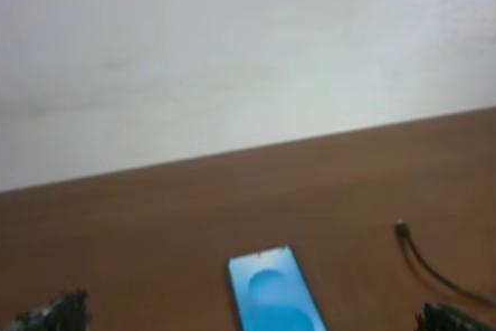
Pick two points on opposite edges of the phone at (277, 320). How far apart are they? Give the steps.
True size ≈ 7.4 cm
Opposite edges: (242, 329), (318, 311)
Size in the image = √((318 - 242)² + (329 - 311)²) = 78 px
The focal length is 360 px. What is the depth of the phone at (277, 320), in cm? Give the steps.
Depth = focal length · true size / size in the image = 360 · 7.4 / 78 = 34.2 cm
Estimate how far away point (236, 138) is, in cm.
62.5
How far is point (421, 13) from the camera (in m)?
0.580
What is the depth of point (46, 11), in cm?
47.0
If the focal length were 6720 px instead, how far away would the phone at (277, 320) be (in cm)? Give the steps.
Depth = focal length · true size / size in the image = 6720 · 7.4 / 78 = 637.5 cm
